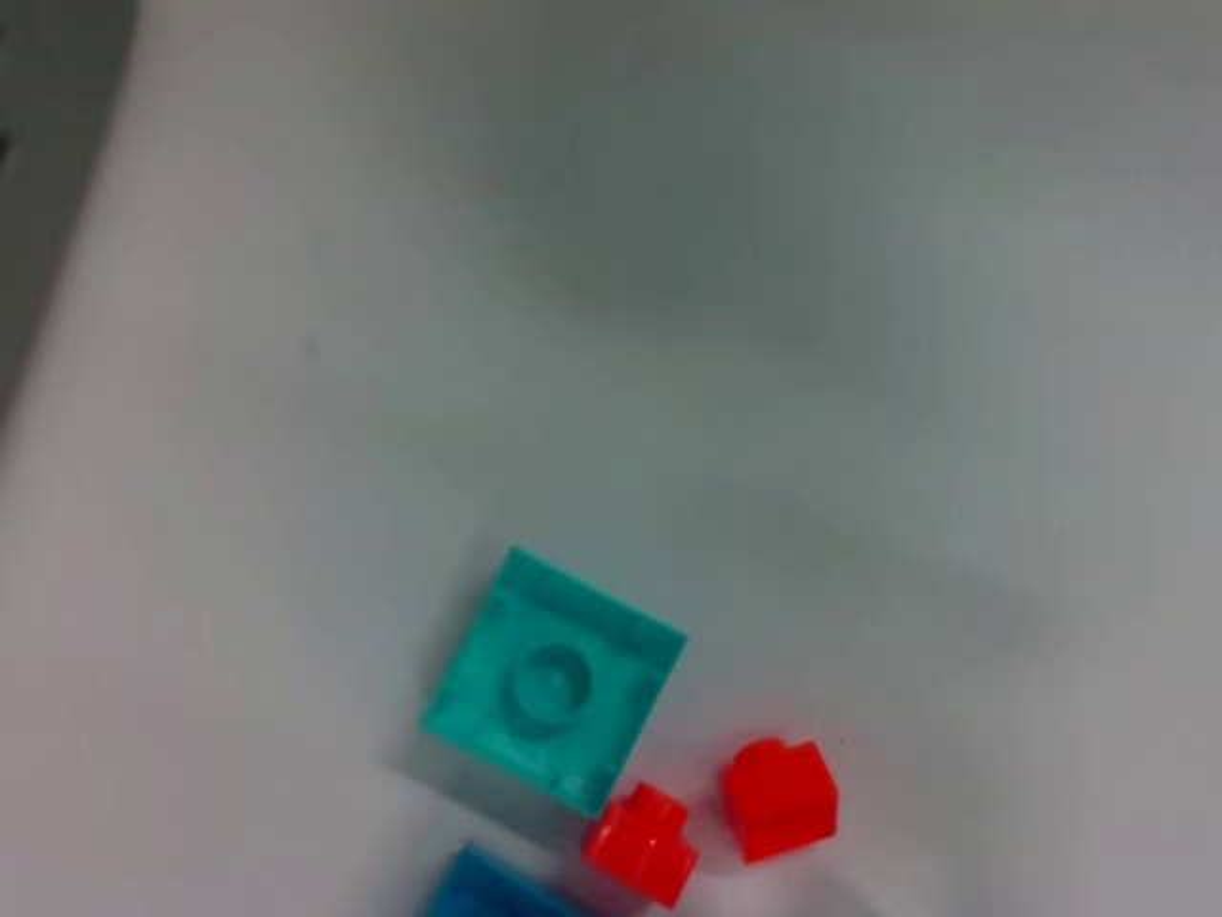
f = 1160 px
In reality, the small green block is 3 centimetres wide.
Relative to the camera, the small green block sits at a depth of 19 centimetres.
